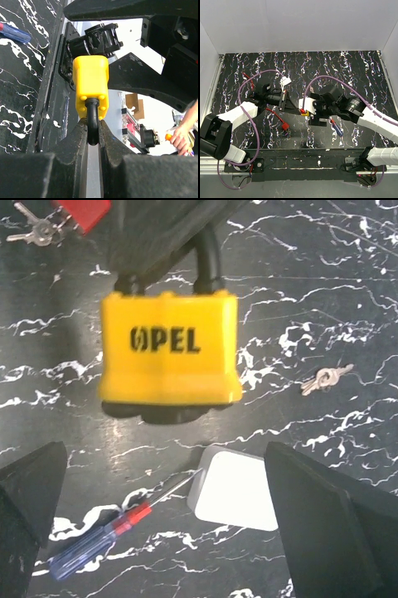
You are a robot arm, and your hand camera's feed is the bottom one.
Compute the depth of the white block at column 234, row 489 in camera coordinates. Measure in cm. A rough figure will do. 35 cm
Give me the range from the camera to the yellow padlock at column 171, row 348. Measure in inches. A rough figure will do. 4 in
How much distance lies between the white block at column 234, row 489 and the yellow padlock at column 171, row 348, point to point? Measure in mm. 267 mm
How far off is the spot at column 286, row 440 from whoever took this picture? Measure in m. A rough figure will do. 0.40 m
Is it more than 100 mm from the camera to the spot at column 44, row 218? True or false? true
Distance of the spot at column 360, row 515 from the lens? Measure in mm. 79 mm
